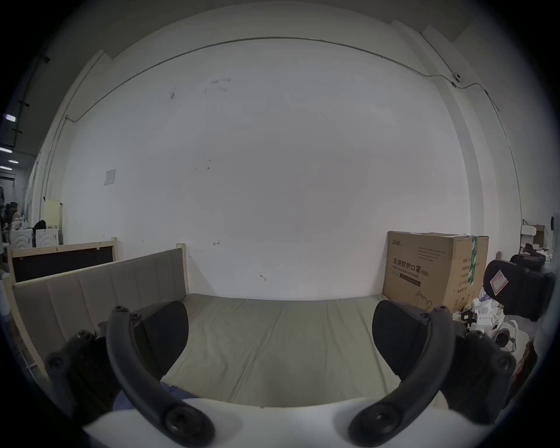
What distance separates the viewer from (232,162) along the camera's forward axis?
1.090 meters

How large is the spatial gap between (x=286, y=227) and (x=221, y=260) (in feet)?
1.680

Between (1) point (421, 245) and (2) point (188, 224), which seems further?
(2) point (188, 224)

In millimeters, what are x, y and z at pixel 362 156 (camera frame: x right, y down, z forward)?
(612, -510, 1068)

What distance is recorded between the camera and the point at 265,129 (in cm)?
108.3

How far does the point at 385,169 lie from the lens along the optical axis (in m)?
1.065

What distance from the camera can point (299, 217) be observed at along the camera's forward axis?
108.6 cm

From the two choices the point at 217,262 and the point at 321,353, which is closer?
the point at 321,353

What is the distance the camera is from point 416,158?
1053 millimetres

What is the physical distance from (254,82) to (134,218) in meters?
1.598

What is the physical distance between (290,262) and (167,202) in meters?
1.042

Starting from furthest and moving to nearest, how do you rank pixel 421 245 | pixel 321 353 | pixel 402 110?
pixel 402 110, pixel 421 245, pixel 321 353

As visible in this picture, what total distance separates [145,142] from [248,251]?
1441 mm

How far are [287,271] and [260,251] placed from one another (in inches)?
8.98

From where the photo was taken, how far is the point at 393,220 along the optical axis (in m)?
1.073

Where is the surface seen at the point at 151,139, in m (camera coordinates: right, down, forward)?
(-1.193, -0.793, 1.103)

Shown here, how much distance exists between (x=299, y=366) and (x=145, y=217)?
1.492 metres

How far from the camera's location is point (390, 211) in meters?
1.072

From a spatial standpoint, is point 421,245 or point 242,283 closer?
point 421,245

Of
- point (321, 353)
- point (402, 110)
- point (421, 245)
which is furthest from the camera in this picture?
point (402, 110)

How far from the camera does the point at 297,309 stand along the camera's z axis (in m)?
0.947

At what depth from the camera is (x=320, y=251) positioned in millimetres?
1089

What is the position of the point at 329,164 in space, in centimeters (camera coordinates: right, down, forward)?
(34.5, -42.2, 107.5)
